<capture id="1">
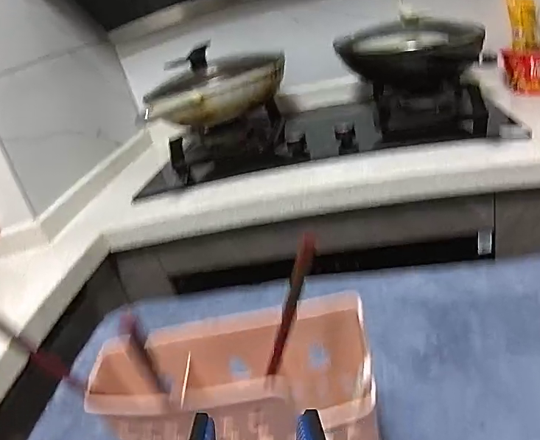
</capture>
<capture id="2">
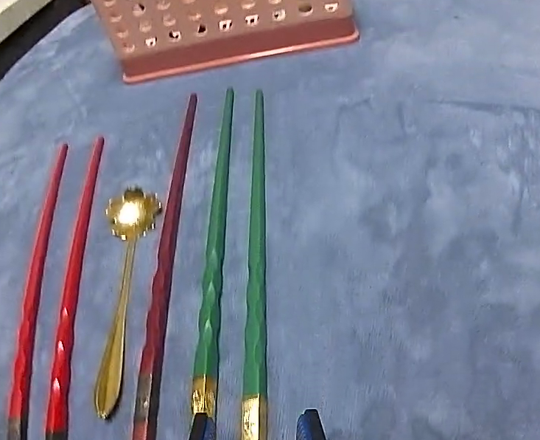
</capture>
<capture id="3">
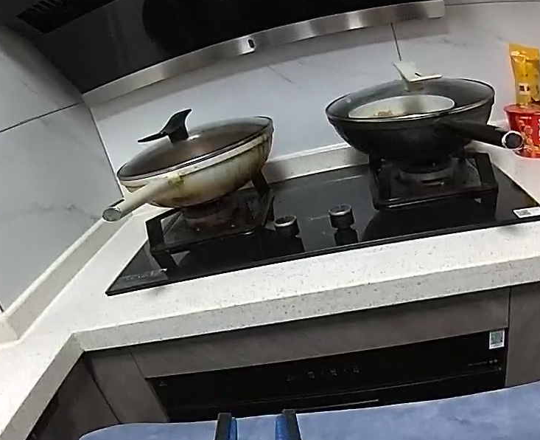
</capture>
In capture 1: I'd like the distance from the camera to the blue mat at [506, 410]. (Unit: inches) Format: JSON {"value_in": 13.0}
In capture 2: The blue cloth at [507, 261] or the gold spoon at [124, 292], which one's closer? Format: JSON {"value": "blue cloth"}
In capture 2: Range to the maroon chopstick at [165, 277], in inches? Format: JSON {"value_in": 7.9}
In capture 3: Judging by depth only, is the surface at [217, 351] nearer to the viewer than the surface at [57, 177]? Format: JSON {"value": true}
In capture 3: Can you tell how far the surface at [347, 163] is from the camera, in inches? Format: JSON {"value_in": 43.6}
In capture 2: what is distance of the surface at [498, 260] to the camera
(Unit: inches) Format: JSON {"value_in": 6.9}
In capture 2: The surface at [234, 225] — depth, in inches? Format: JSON {"value_in": 8.5}
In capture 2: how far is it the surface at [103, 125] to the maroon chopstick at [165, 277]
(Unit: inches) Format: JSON {"value_in": 6.5}
